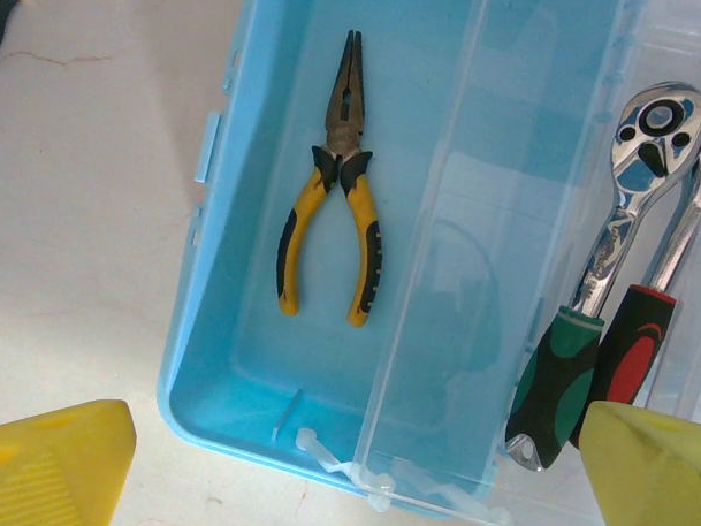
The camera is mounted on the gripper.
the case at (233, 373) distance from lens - 0.27 meters
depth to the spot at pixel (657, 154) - 0.16 meters
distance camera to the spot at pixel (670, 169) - 0.16 meters
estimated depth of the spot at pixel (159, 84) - 0.27 meters
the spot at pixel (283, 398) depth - 0.26 meters
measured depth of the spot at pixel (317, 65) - 0.26 meters
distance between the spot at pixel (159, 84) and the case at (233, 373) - 0.18 meters
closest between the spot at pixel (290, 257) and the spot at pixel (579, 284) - the spot at pixel (579, 284)
